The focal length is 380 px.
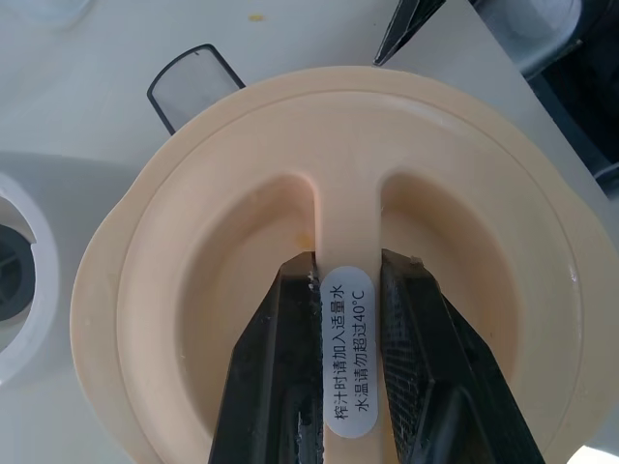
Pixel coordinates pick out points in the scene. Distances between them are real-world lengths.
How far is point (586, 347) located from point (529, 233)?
31mm

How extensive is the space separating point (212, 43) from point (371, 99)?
0.246 m

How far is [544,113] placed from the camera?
11.11 inches

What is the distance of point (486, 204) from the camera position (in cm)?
9.8

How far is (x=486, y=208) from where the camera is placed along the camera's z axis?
98 millimetres

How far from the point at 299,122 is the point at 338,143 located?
0.012 meters

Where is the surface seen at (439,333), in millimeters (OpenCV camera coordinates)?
(23, 17, 65)

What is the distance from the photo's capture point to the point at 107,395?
92mm

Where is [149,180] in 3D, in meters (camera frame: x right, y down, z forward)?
(-0.041, -0.014, 0.099)

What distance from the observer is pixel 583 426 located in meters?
0.092

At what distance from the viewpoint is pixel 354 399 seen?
8.7cm

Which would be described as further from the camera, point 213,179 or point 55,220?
point 55,220

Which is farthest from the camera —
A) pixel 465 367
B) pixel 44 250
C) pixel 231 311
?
pixel 44 250

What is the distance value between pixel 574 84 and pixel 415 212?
1.244 feet

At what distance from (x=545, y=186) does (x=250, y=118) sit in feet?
0.258

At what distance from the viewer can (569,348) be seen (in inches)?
3.69

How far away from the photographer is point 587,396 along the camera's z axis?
0.092 metres

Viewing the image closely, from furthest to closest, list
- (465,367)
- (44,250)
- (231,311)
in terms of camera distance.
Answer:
(44,250) > (231,311) > (465,367)

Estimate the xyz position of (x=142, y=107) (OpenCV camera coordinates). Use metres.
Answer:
(-0.132, -0.100, 0.302)

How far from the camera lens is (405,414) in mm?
69

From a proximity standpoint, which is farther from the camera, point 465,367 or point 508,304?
point 508,304

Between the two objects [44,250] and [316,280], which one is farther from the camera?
[44,250]

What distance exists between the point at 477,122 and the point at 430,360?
68mm
